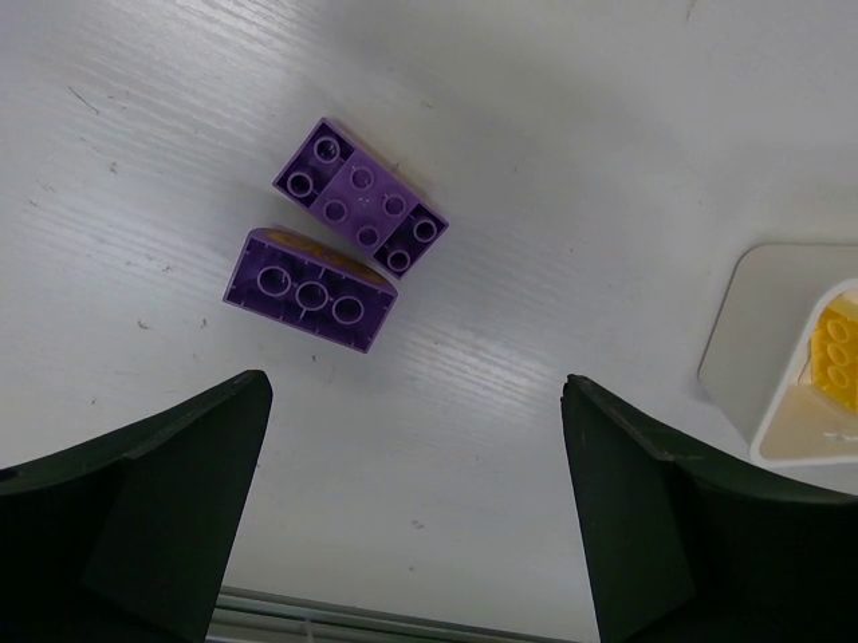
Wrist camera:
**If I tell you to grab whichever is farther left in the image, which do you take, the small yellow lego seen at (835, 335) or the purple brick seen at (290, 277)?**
the purple brick

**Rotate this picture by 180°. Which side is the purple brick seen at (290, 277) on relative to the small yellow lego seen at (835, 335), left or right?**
right

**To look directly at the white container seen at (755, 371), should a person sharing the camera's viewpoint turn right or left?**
right

